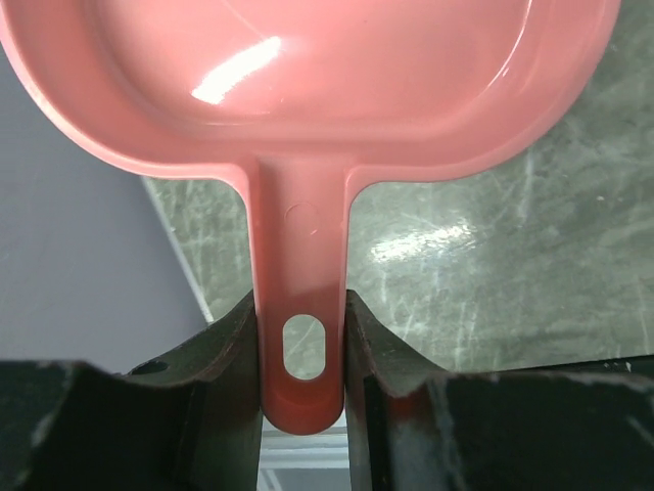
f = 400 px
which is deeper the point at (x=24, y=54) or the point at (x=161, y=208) The point at (x=161, y=208).
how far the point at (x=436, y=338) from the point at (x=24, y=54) 31.4 centimeters.
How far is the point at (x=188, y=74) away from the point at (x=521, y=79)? 9.4 centimeters.
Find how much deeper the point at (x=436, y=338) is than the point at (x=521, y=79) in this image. 22.4 centimeters.
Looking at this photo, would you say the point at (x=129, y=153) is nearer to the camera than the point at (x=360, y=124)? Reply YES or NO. YES.
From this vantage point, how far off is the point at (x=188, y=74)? 11.6 centimeters.
